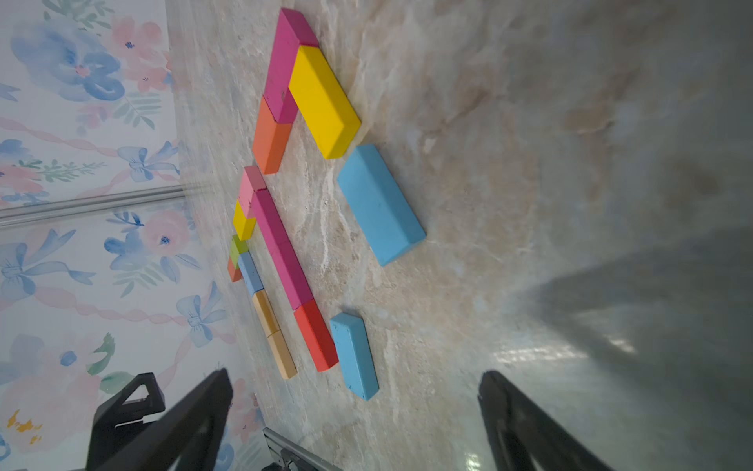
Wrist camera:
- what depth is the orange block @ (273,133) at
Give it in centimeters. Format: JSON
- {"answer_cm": 21.4}
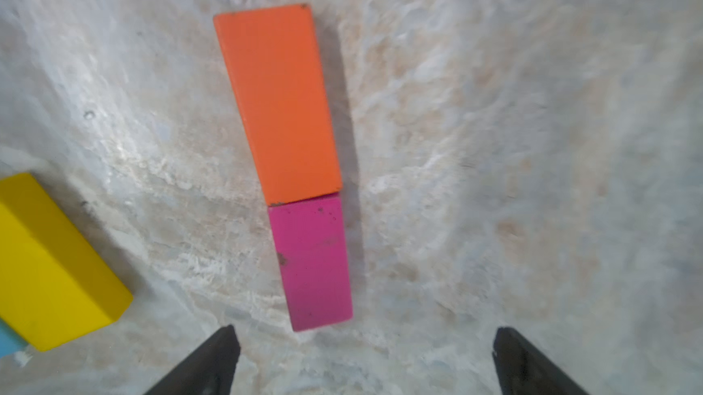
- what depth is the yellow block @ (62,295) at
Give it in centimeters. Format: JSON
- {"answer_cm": 10.0}
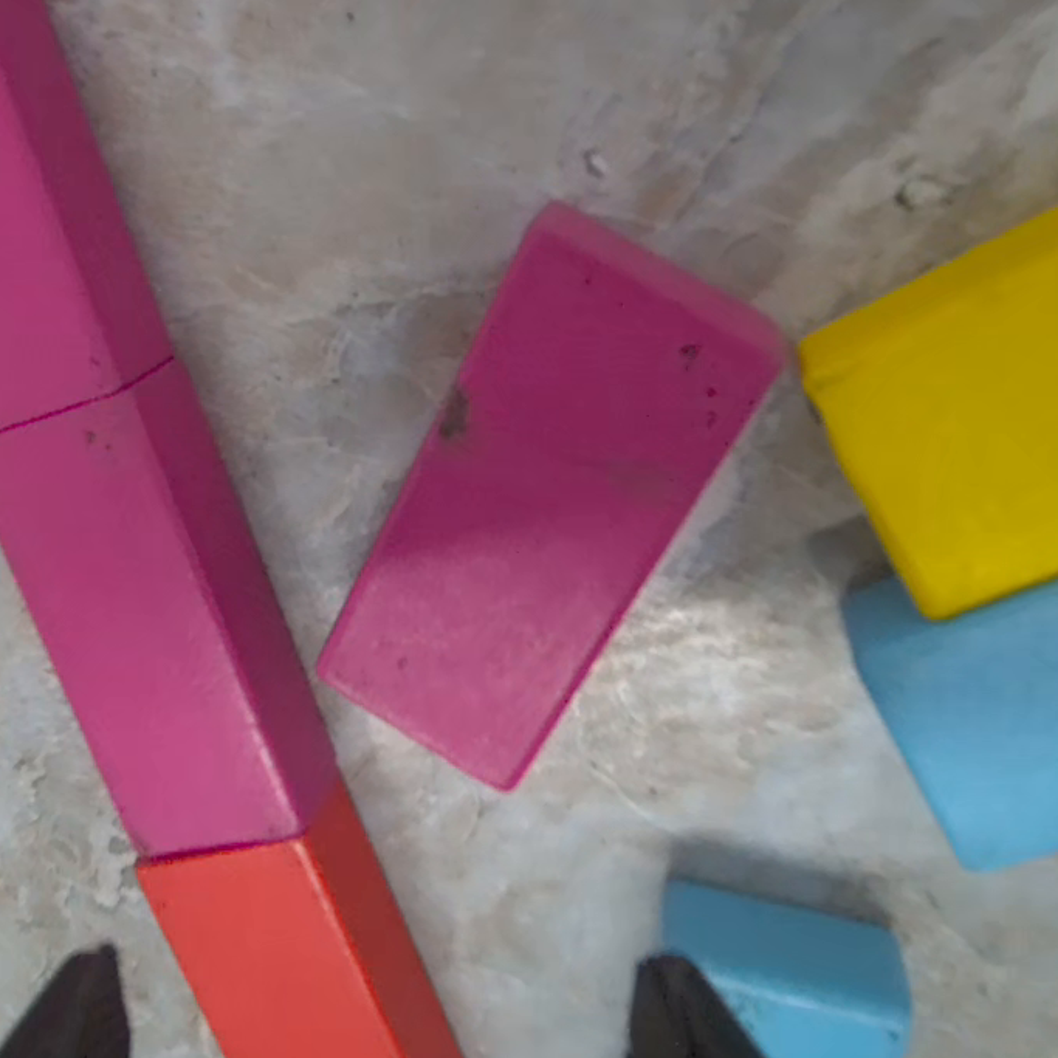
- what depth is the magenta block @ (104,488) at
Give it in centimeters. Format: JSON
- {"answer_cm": 13.0}
